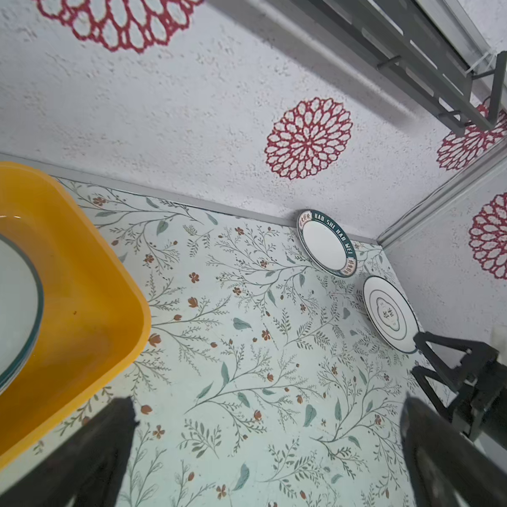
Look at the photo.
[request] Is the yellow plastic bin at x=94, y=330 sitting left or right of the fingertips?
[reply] Left
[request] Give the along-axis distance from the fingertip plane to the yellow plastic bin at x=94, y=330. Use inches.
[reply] 7.6 in
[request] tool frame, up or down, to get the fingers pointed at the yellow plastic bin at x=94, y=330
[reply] Down
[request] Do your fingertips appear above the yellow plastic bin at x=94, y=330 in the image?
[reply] No
